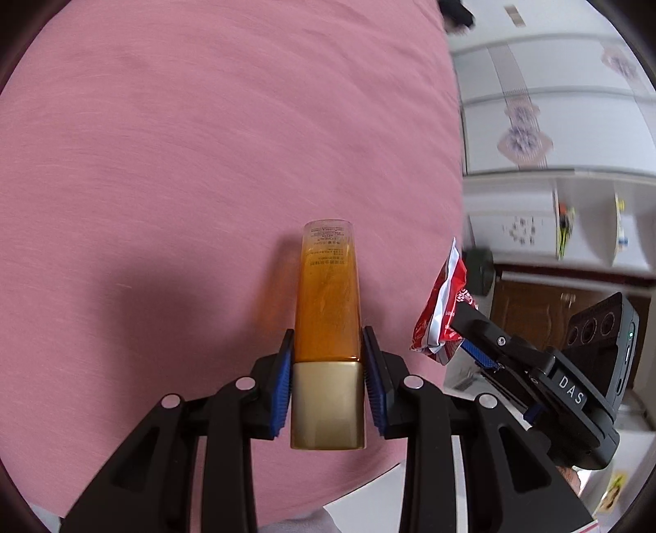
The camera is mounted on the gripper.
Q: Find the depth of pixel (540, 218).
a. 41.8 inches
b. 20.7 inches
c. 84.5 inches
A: a. 41.8 inches
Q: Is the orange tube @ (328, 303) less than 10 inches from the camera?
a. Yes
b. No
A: a. Yes
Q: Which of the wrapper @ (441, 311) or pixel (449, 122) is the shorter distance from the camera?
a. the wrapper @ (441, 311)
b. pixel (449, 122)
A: a. the wrapper @ (441, 311)
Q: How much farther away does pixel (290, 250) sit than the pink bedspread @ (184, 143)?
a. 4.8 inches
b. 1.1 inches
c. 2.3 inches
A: c. 2.3 inches
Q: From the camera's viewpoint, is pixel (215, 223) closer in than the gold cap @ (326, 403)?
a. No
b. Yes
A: a. No
